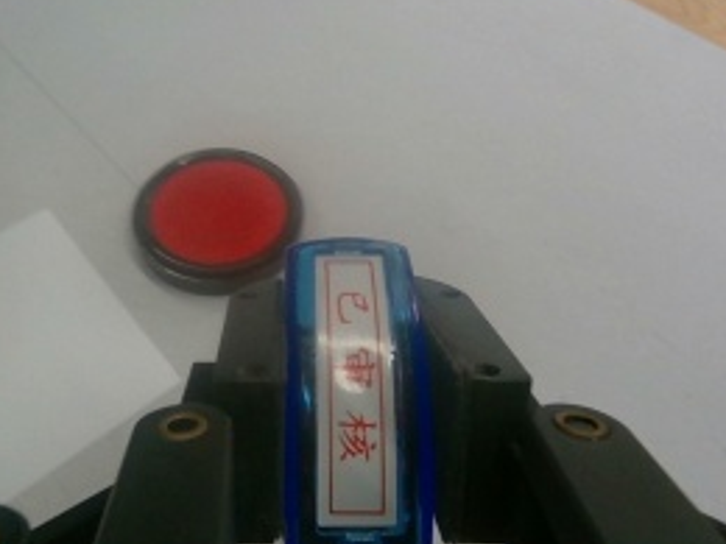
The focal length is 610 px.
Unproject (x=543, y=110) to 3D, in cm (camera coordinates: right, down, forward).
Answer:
(8.8, -8.0, 31.7)

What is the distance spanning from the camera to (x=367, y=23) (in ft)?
1.135

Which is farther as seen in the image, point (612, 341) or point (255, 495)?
point (612, 341)

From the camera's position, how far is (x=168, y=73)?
1.004 feet

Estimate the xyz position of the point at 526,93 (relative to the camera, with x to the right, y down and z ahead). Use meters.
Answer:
(0.081, -0.090, 0.323)

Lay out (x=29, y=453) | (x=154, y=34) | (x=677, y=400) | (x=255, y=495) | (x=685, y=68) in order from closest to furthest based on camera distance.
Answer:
(x=255, y=495) → (x=29, y=453) → (x=677, y=400) → (x=154, y=34) → (x=685, y=68)

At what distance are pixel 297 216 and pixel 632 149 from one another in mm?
168

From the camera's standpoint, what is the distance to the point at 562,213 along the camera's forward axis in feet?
0.910

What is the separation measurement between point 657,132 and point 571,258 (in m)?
0.097

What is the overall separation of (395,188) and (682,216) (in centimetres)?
12.5

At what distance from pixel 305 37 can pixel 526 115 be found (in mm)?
124

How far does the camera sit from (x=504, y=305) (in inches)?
9.68

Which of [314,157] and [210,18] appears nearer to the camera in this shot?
[314,157]

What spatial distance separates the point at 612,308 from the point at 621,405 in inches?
1.64

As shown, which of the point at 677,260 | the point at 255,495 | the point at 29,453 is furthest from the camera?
the point at 677,260

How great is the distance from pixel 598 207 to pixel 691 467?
11.5 cm

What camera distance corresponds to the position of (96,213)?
9.86 inches

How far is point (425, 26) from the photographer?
34.9 centimetres

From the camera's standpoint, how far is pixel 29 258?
0.234m

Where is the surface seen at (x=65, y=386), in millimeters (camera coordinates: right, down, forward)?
(-107, 41, 205)

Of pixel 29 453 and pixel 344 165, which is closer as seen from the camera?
pixel 29 453

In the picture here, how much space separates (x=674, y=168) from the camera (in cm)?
30.0

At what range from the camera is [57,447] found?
192 mm
